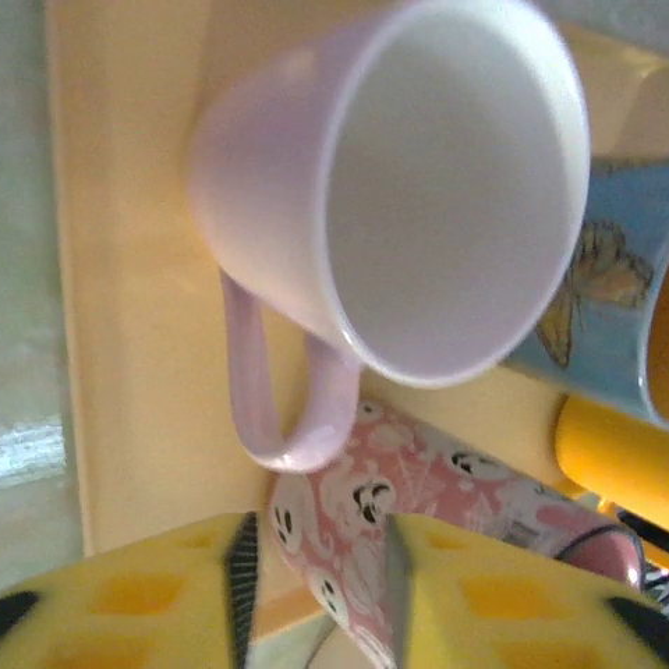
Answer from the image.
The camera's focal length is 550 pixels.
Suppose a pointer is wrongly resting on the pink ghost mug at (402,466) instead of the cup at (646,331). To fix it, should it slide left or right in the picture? right
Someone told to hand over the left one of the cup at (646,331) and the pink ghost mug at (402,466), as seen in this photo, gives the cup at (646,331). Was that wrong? yes
